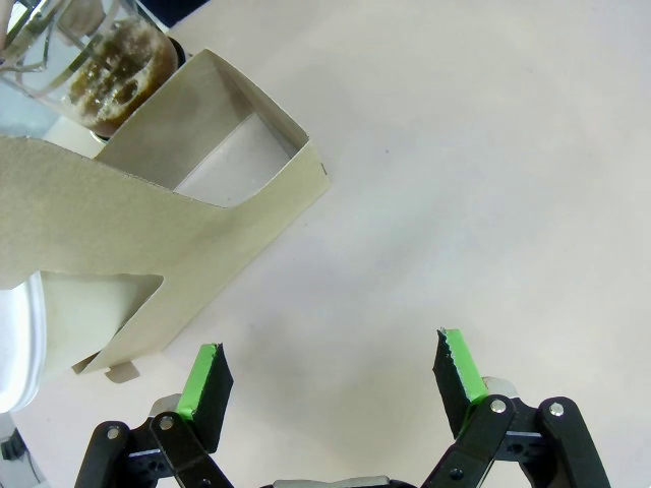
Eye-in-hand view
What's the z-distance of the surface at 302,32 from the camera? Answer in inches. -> 10.2
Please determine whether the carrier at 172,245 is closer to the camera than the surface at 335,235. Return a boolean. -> True
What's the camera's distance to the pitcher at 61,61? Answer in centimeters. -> 14.1
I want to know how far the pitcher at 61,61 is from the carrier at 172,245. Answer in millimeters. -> 122
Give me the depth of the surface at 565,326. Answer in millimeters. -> 217
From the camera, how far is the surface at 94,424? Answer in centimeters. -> 26.1
